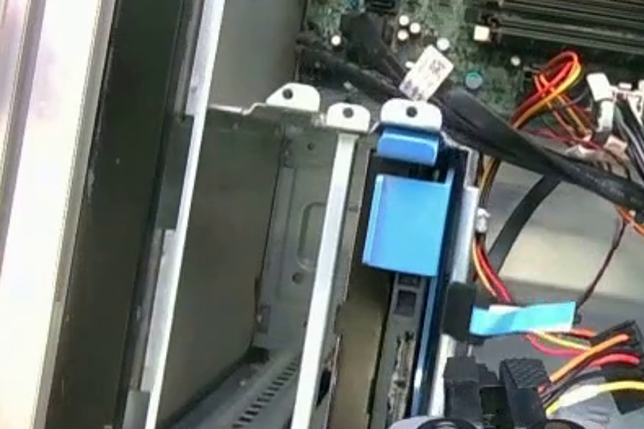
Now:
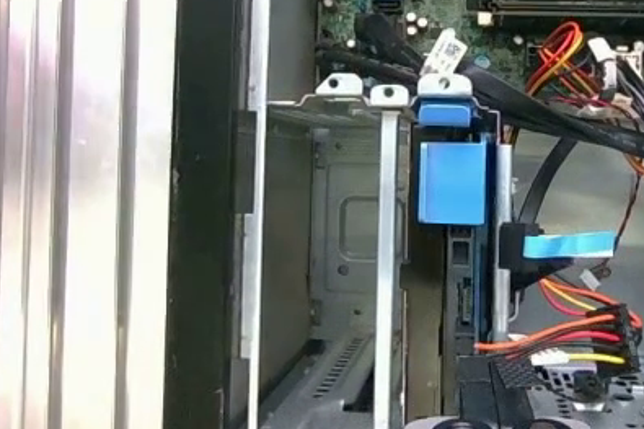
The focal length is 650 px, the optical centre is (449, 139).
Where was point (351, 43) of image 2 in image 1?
[336, 40]
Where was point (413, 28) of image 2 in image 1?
[404, 33]
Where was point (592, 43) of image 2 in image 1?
[591, 79]
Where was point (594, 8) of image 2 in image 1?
[601, 38]
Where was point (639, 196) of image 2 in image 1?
[623, 243]
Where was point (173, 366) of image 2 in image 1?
[61, 391]
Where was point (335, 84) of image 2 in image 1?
[289, 95]
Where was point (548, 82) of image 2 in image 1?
[539, 114]
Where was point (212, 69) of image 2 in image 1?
[149, 63]
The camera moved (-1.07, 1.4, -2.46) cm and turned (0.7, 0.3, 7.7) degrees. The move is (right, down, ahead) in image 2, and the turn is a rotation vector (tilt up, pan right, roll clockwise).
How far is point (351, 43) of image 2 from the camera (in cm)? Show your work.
Match in image 1: (336, 40)
Lens distortion: small
Without the rotation = (336, 40) rotated by (-0.7, -0.3, -7.7) degrees = (321, 64)
Disparity in x = 321 − 351 = -30 px
Pixels from centre = 321 − 449 = -128 px
Depth = (focal length × move right − pixels from centre × move ahead) ÷ disparity = (650 × (-1.07) − (-128) × (-2.46)) ÷ (-30) = (-695.5 − 314.88) ÷ (-30) = -1010.38 ÷ (-30) = 33.7 cm
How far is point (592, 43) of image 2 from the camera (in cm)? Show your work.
Match in image 1: (591, 79)
Lens distortion: small
Without the rotation = (591, 79) rotated by (-0.7, -0.3, -7.7) degrees = (579, 69)
Disparity in y = 69 − 43 = 26 px
Pixels from centre = 69 − 139 = -70 px
Depth = (focal length × move down − pixels from centre × move ahead) ÷ disparity = (650 × 1.4 − (-70) × (-2.46)) ÷ 26 = (910 − 172.2) ÷ 26 = 737.8 ÷ 26 = 28.4 cm
